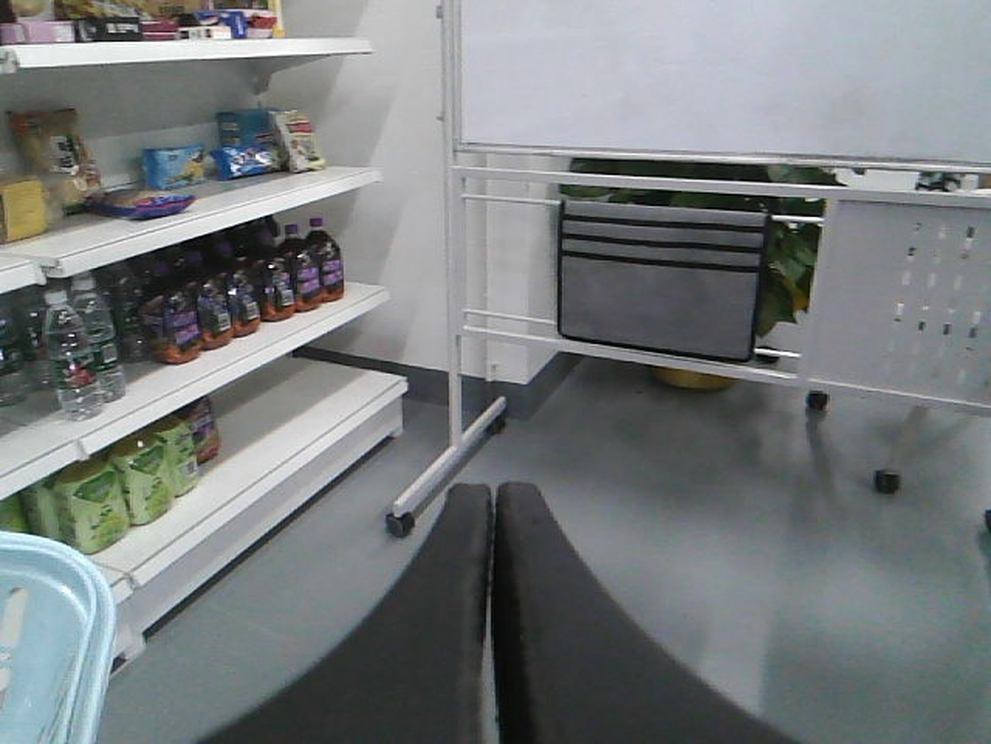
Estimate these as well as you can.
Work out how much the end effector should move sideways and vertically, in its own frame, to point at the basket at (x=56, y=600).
The in-plane displacement from the gripper axis to the basket at (x=56, y=600) amounts to 21.5 cm to the left and 18.4 cm down.
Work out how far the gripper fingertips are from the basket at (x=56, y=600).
The basket at (x=56, y=600) lies roughly 35.5 cm from the fingertips.
